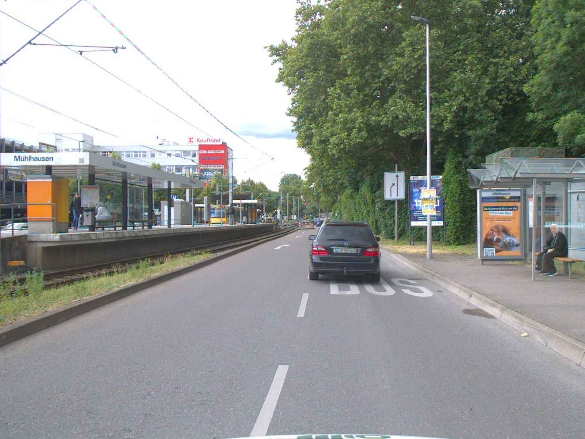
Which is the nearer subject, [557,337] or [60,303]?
[557,337]

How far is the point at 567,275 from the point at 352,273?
16.9 ft

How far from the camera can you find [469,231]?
3279 cm

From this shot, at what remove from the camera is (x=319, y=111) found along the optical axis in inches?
1548

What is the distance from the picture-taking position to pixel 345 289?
13.3m

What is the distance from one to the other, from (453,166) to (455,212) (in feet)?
8.14

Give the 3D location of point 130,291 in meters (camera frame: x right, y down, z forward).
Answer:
(-3.15, 1.34, 11.60)

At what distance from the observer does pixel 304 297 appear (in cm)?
1151

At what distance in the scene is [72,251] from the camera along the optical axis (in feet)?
66.6

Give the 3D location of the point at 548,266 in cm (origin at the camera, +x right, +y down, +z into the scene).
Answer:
(624, 109, 1416)

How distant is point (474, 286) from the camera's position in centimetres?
1214

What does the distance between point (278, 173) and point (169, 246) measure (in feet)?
92.0

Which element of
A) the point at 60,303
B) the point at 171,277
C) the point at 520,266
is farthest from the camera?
the point at 520,266

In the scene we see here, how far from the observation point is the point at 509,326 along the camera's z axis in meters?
8.70

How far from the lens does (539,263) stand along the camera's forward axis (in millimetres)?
13106

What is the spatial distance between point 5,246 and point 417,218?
851 inches

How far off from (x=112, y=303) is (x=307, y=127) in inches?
1198

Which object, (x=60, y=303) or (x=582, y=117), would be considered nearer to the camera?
(x=60, y=303)

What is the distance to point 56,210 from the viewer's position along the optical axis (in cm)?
2178

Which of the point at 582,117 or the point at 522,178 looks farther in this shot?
the point at 582,117

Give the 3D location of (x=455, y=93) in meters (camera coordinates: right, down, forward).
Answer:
(8.83, -6.51, 31.67)

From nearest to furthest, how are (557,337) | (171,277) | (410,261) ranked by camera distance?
1. (557,337)
2. (171,277)
3. (410,261)

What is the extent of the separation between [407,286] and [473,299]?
8.94 feet
